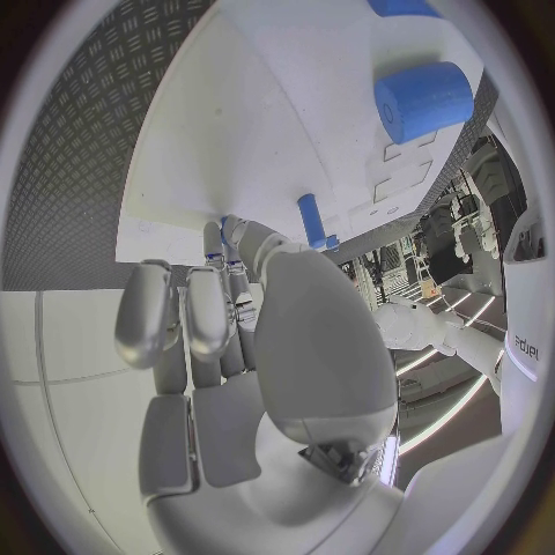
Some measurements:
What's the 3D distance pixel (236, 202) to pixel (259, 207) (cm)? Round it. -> 2
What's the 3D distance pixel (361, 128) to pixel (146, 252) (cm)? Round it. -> 24
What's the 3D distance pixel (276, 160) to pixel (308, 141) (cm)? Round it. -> 2
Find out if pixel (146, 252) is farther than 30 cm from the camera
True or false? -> false
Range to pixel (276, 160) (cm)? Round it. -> 9
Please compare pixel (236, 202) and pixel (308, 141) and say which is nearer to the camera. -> pixel (308, 141)
